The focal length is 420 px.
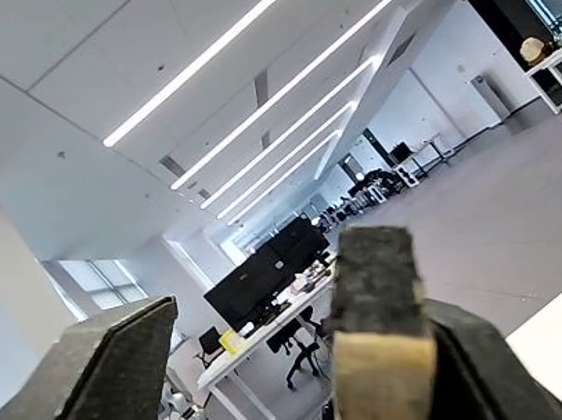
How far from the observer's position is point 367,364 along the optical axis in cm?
6.1

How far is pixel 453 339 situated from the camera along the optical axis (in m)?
0.07

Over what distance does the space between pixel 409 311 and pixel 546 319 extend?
0.68m

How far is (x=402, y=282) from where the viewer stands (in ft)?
0.24

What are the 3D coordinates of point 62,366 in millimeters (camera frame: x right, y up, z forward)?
(-34, -24, 63)

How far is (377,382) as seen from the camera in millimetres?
61

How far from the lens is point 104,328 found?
0.234 feet

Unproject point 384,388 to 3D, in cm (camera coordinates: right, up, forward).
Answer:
(1.6, -2.7, 6.1)

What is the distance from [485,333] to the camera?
67 mm

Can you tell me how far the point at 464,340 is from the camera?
66 mm

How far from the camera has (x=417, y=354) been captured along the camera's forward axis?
60 mm

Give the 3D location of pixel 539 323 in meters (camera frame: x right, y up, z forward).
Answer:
(0.389, -0.171, 0.612)

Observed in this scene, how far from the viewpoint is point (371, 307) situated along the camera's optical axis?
0.07 m
